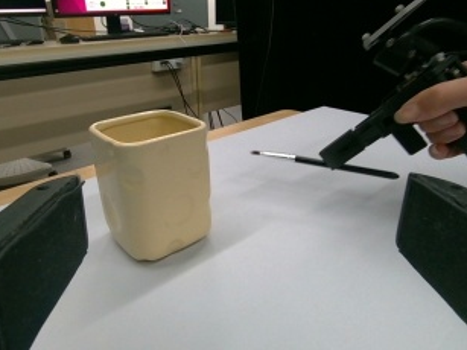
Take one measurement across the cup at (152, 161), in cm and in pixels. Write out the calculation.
True span ≈ 13.3 cm
Edges: (145, 111), (165, 254)
Span in pixels = √((165 − 145)² + (254 − 111)²) = 144 px
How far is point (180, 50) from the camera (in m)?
1.307
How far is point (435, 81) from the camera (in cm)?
26.5
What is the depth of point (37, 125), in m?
1.376
